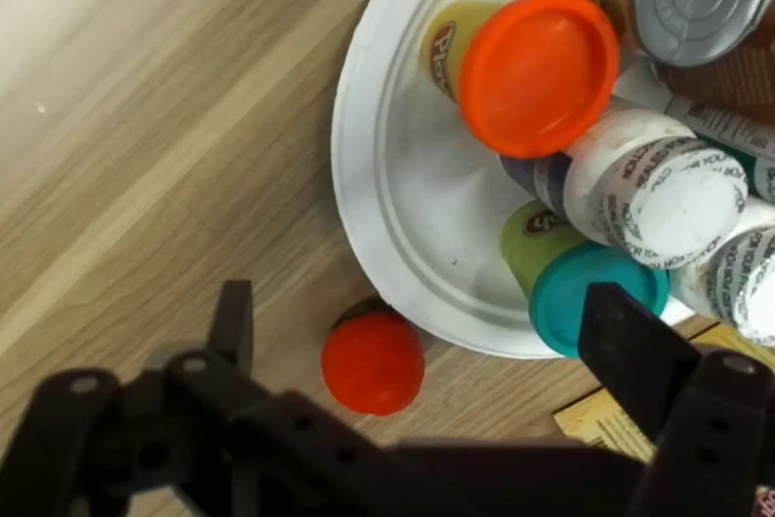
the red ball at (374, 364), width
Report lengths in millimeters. For the red ball at (374, 364), the width is 45 mm.
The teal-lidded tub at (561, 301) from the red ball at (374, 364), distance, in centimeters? distance from the teal-lidded tub at (561, 301) to the red ball at (374, 364) is roughly 7.5 cm
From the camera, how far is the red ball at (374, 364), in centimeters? The red ball at (374, 364) has a depth from the camera of 24.8 cm.
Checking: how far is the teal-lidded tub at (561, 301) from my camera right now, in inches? From the viewpoint of this photo, the teal-lidded tub at (561, 301) is 9.0 in away.
